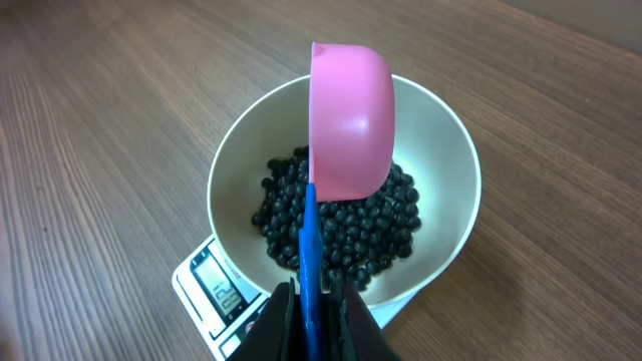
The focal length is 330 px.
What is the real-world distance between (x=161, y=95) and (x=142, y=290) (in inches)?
9.61

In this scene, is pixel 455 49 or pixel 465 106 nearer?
pixel 465 106

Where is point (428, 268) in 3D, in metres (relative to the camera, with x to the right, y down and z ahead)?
(0.063, 0.050, 0.183)

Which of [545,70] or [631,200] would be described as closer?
[631,200]

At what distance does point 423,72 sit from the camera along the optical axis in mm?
354

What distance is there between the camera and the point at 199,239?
1.018 feet

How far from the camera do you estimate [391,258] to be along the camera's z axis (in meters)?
0.23

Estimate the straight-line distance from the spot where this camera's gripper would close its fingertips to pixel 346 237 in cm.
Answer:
13.6

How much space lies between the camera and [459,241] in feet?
0.56

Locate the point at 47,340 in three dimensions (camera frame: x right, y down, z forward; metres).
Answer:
(-0.245, 0.146, 0.292)

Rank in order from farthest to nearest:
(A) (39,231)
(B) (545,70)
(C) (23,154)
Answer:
(C) (23,154) > (A) (39,231) > (B) (545,70)

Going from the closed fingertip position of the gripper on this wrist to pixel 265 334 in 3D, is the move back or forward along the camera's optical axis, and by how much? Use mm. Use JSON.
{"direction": "back", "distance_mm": 31}

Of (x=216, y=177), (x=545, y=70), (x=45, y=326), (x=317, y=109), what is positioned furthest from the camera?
(x=545, y=70)

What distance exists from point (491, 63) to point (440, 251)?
0.25 metres

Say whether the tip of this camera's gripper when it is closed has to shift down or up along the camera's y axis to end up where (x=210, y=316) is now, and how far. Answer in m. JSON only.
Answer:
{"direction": "down", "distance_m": 0.074}

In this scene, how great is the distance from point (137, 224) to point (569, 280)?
0.38m

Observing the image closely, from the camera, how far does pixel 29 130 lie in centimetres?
43.5

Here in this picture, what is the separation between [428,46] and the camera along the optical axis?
371 millimetres

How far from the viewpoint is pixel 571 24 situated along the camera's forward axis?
34.5 cm

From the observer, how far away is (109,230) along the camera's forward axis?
0.34m

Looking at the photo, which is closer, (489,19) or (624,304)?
(624,304)

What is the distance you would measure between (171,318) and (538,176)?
1.118 feet

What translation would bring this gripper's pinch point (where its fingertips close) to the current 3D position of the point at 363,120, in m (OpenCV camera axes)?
(0.017, -0.057, 0.028)

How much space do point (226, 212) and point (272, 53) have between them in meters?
0.27

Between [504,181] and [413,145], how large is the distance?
0.327 feet

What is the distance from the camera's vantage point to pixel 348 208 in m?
0.24

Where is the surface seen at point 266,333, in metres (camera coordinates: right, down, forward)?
(-0.010, 0.031, 0.064)
